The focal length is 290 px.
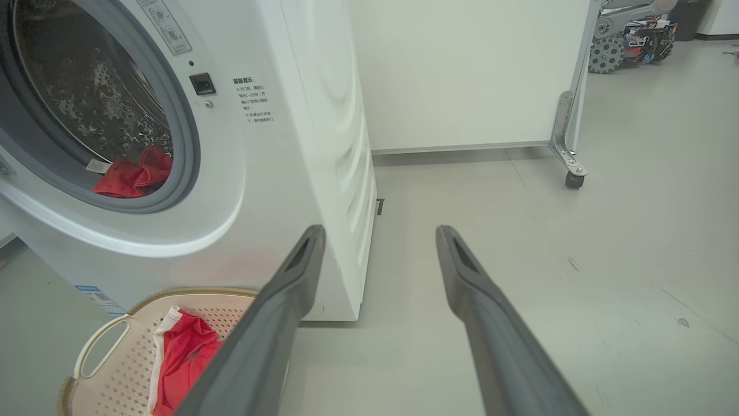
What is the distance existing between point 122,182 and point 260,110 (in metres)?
0.33

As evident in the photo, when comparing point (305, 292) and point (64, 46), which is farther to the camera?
point (64, 46)

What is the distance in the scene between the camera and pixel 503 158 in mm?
1016

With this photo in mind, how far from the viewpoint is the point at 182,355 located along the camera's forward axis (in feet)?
1.69

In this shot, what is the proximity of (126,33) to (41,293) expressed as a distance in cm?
96.5

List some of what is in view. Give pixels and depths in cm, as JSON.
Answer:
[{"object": "grey seal", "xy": [185, 147], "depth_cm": 35.6}]

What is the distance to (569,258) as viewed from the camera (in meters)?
0.63

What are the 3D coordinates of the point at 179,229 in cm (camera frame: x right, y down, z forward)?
(-29.5, 0.4, 45.4)

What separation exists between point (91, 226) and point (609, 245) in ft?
3.46

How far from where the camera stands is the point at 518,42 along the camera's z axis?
0.75 m

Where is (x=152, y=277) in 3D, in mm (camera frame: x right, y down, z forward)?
(-386, 91, 512)

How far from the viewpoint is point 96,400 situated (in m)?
0.41

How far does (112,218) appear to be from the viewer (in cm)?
45.3

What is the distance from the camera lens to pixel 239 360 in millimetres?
60

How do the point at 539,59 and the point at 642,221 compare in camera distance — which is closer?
the point at 642,221

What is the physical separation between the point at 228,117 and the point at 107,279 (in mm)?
468

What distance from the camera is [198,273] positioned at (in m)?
0.49

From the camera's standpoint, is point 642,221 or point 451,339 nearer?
point 451,339
